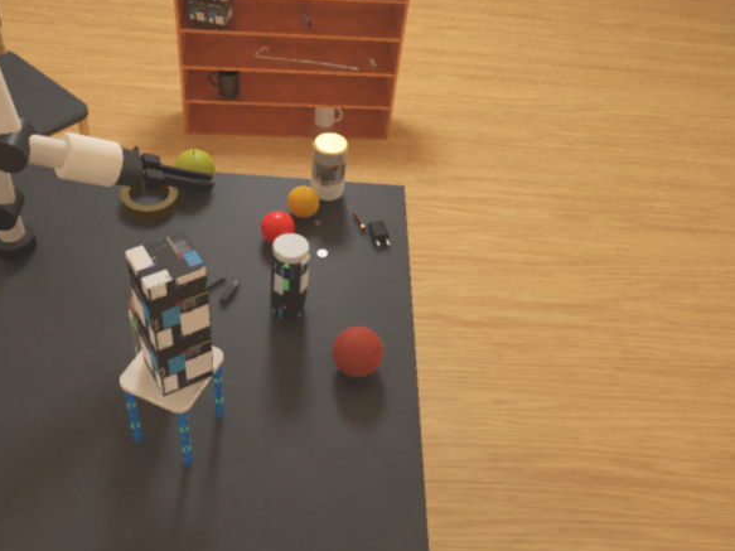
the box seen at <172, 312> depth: 3.1 feet
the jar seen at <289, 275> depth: 4.1 feet
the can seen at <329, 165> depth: 4.9 feet
